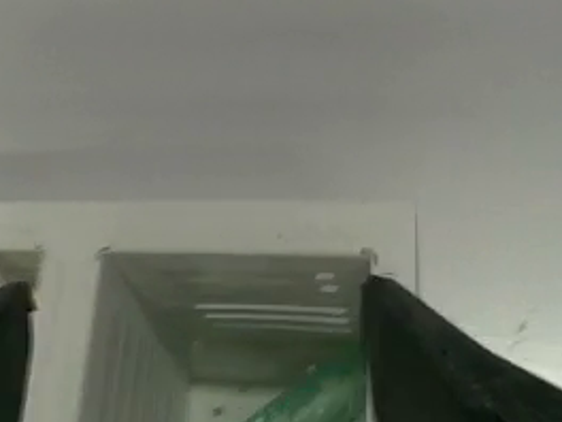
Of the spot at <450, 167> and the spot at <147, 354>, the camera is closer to the spot at <147, 354>.
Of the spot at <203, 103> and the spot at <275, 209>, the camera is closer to the spot at <275, 209>.
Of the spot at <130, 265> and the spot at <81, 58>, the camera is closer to the spot at <130, 265>.
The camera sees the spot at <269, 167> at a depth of 15.0 inches.
